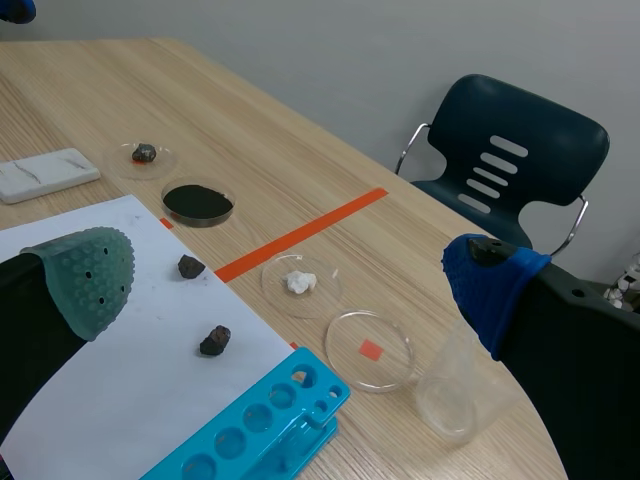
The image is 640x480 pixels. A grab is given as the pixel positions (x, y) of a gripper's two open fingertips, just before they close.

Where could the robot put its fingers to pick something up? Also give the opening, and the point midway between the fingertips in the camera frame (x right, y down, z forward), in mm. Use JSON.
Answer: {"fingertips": [[172, 264], [208, 278]], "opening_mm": 41, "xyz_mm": [-141, 35, 406]}

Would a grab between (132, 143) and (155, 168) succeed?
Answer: Yes

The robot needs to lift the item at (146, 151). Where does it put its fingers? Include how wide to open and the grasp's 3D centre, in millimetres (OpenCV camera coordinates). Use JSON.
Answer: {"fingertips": [[127, 149], [163, 160]], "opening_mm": 53, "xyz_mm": [-249, -114, 534]}

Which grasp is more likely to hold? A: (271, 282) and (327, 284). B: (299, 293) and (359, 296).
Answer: A

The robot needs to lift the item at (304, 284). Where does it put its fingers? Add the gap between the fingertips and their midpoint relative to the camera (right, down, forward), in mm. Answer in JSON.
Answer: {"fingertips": [[276, 278], [322, 292]], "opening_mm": 53, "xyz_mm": [-29, 52, 431]}

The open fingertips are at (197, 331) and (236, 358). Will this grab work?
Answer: Yes

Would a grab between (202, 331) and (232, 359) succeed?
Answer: Yes

